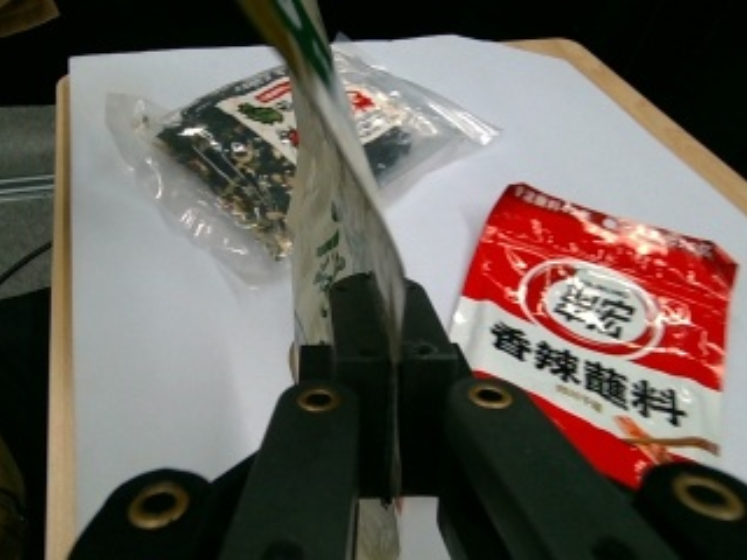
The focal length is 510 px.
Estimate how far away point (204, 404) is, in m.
0.265
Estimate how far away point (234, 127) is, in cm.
37.1
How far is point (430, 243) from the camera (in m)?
0.354
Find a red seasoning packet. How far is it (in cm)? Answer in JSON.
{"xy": [591, 316], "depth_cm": 31.8}
